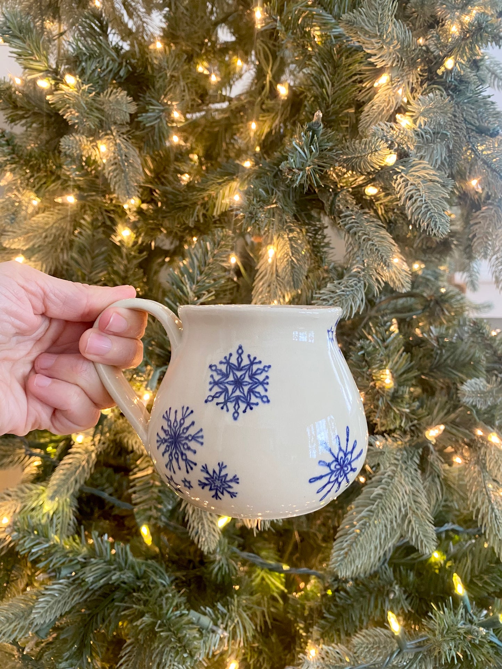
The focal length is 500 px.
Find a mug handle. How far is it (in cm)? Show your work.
Pixel: (117, 375)
Endpoints: (125, 416), (152, 300)
Size in pixels = √((152 - 125)² + (416 - 300)²) = 119 px
Actual size ≈ 6.6 cm
Depth = focal length × actual size / size in pixels = 500 × 6.6 / 119 = 27.7 cm
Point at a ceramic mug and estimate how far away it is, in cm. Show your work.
Pixel: (250, 409)
Endpoints: (114, 304), (361, 465)
Size in pixels = √((361 - 114)² + (465 - 304)²) = 295 px
Actual size ≈ 14.1 cm
Depth = focal length × actual size / size in pixels = 500 × 14.1 / 295 = 23.9 cm
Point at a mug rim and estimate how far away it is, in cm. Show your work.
Pixel: (260, 307)
Endpoints: (178, 307), (340, 307)
Size in pixels = 340 - 178 = 162 px
Actual size ≈ 7.8 cm
Depth = focal length × actual size / size in pixels = 500 × 7.8 / 162 = 24.1 cm
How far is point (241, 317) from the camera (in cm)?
23.7
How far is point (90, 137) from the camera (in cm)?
37.0
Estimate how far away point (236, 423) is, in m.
0.232
